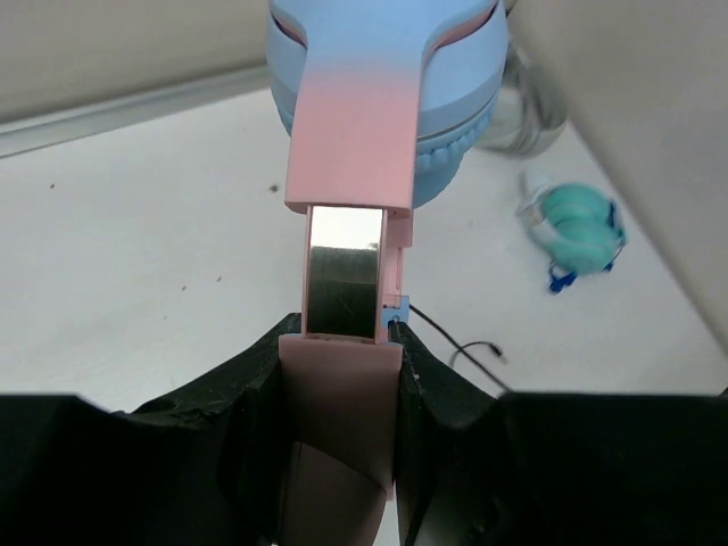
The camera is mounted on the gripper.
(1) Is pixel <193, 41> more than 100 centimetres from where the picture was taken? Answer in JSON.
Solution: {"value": false}
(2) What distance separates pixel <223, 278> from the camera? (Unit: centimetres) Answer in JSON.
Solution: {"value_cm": 52.4}
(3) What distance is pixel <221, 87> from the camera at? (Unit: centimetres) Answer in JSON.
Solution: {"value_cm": 60.7}
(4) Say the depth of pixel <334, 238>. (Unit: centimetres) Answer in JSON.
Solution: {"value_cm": 10.0}
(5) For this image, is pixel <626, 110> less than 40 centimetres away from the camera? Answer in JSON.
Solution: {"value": false}
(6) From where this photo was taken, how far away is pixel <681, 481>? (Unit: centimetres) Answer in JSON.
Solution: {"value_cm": 3.2}
